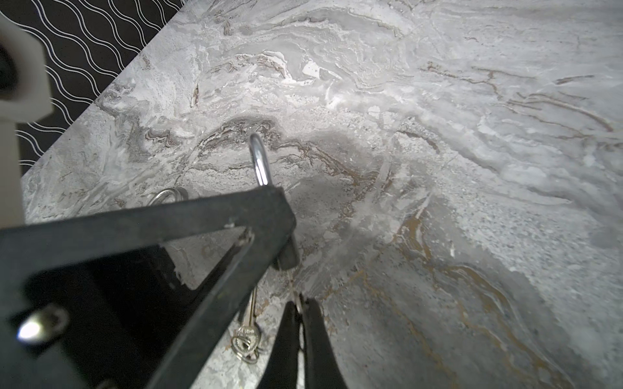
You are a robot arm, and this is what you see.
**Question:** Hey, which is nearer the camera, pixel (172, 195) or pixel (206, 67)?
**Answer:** pixel (172, 195)

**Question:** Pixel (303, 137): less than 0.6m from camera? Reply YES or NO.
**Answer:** YES

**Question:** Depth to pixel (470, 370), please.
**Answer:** 0.120m

